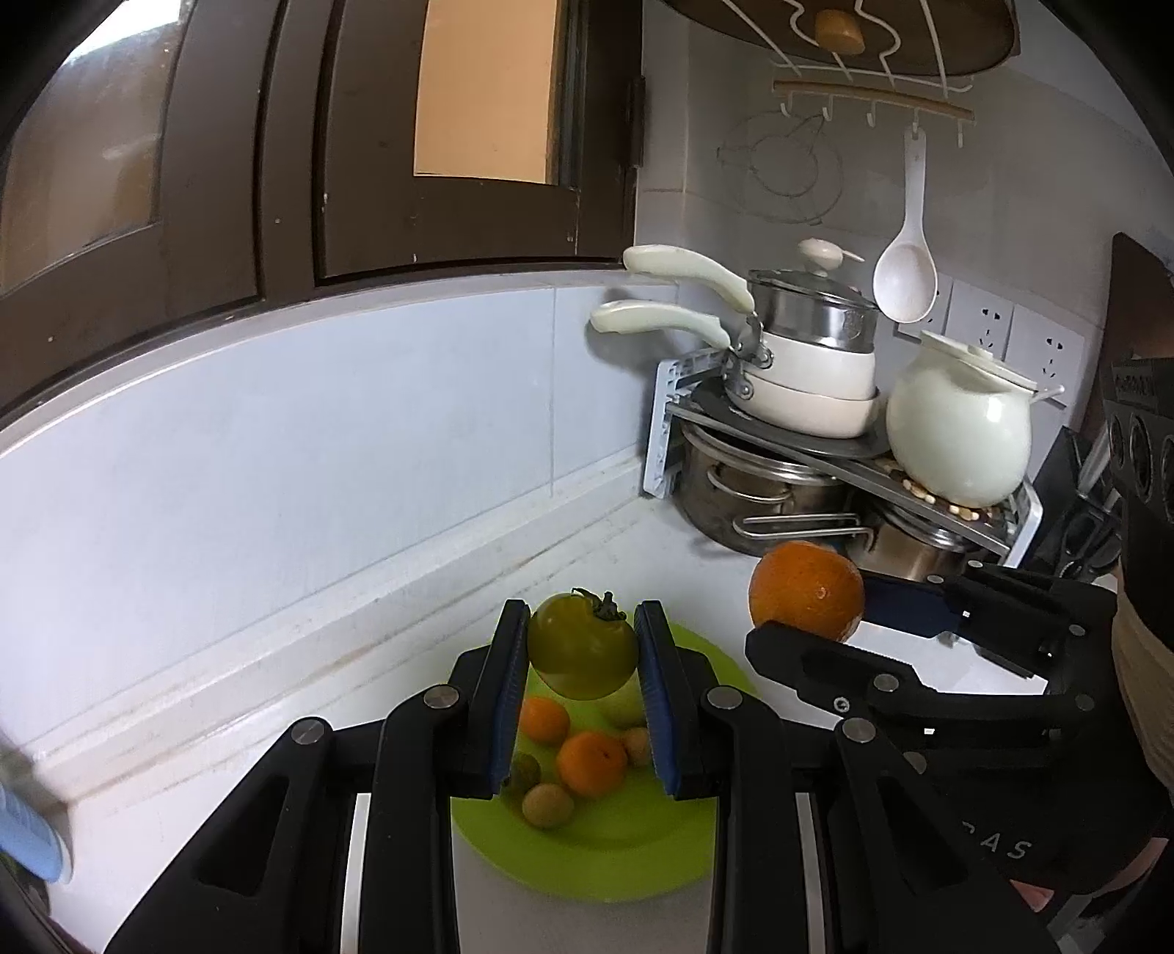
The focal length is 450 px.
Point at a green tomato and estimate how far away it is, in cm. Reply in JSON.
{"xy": [580, 641], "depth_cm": 10.2}
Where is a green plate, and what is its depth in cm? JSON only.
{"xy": [633, 842], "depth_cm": 19.8}
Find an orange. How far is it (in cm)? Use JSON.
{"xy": [805, 588], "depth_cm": 12.0}
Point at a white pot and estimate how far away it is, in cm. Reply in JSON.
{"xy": [960, 409], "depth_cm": 25.5}
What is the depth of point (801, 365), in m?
0.361
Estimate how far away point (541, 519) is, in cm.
41.8
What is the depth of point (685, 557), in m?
0.440
